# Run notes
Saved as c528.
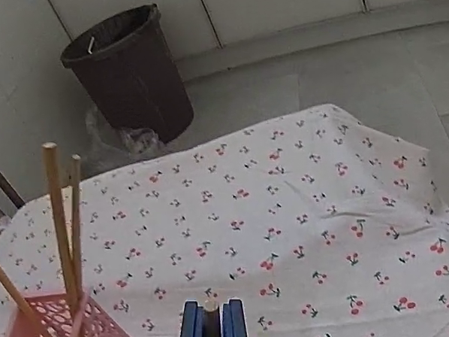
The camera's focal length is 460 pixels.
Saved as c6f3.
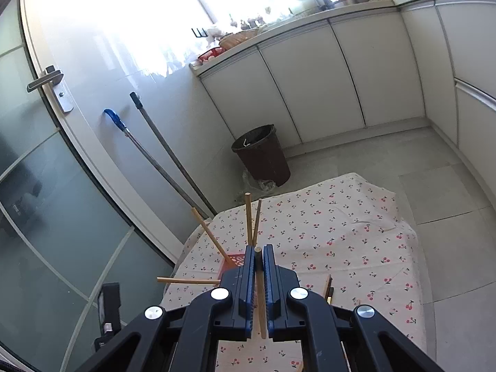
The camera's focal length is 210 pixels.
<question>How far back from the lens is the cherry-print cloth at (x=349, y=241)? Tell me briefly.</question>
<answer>I'd estimate 16.2 inches.</answer>
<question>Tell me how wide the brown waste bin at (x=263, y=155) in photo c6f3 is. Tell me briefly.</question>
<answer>Looks like 8.7 inches.</answer>
